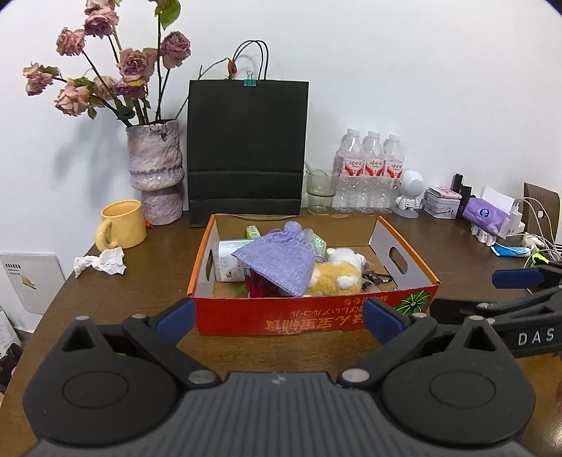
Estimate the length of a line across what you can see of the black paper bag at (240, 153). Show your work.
Physical span ~ 25.1 cm
Opposite edges: (186, 153), (304, 154)
Span in the image = sqrt((304 - 186)**2 + (154 - 153)**2) = 118 px
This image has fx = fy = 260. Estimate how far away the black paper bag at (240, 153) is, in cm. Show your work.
Distance = focal length * physical span / span in the image = 260 * 25.1 / 118 = 55.3 cm
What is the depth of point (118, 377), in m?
0.05
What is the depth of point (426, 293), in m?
0.31
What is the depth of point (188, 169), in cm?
52.8
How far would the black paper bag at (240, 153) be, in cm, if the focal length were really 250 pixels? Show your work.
Distance = focal length * physical span / span in the image = 250 * 25.1 / 118 = 53.2 cm
